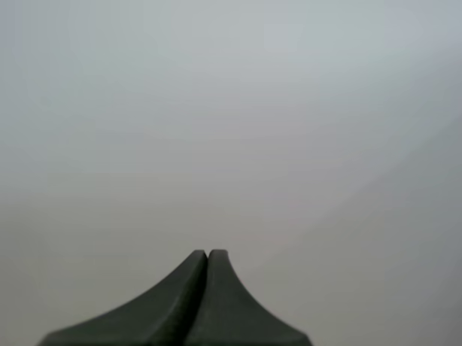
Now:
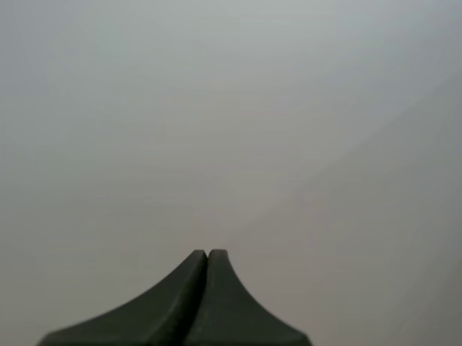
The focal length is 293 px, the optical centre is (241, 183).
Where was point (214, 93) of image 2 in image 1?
[215, 148]
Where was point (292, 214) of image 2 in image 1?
[291, 261]
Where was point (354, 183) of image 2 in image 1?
[351, 230]
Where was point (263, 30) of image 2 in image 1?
[260, 90]
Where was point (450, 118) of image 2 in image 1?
[439, 167]
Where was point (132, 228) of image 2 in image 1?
[135, 275]
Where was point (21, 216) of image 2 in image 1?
[27, 265]
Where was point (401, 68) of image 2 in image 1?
[390, 122]
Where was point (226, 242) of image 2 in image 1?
hidden
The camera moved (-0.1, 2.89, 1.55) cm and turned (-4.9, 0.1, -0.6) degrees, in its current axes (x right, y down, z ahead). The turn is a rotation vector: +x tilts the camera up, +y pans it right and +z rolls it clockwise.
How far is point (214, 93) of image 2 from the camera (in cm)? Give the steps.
Same point in image 1: (215, 148)
Lens distortion: small
Corrected for the turn = (215, 148) rotated by (4.9, -0.1, 0.6) degrees = (215, 122)
Shift in y = 122 − 93 = 29 px
Pixels from centre = 122 − 183 = -61 px
Depth = (focal length × move down − pixels from centre × move ahead) / shift = (293 × 2.89 − (-61) × 1.55) / 29 = (846.77 − (-94.55)) / 29 = 941.32 / 29 = 32.5 cm
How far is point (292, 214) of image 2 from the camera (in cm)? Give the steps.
Same point in image 1: (291, 261)
Lens distortion: small
Corrected for the turn = (291, 261) rotated by (4.9, -0.1, 0.6) degrees = (289, 235)
Shift in y = 235 − 214 = 21 px
Pixels from centre = 235 − 183 = 52 px
Depth = (focal length × move down − pixels from centre × move ahead) / shift = (293 × 2.89 − 52 × 1.55) / 21 = (846.77 − 80.6) / 21 = 766.17 / 21 = 36.5 cm
